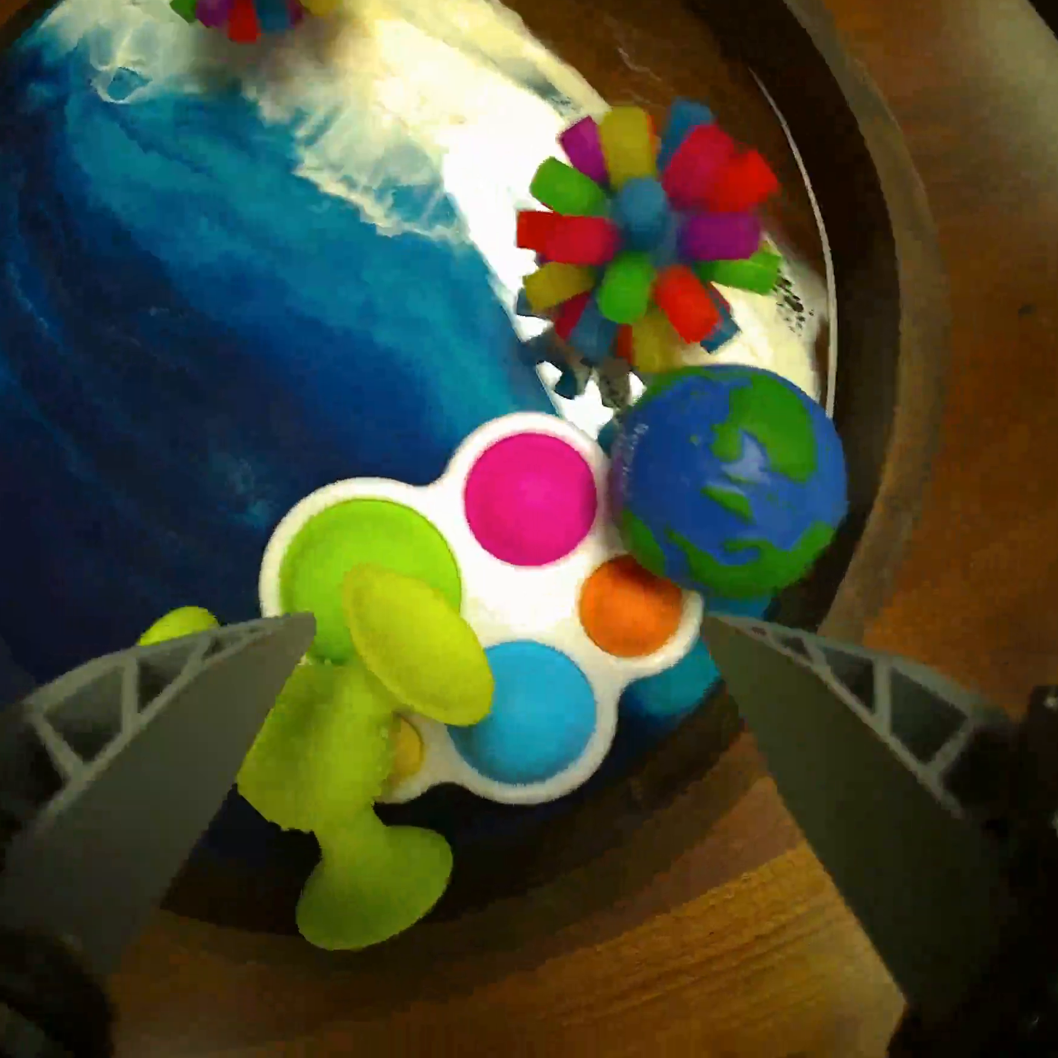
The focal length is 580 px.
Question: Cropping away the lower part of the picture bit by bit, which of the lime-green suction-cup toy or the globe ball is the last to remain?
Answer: the globe ball

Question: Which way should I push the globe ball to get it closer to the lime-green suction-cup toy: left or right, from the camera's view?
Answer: left

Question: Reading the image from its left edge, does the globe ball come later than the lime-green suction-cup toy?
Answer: yes

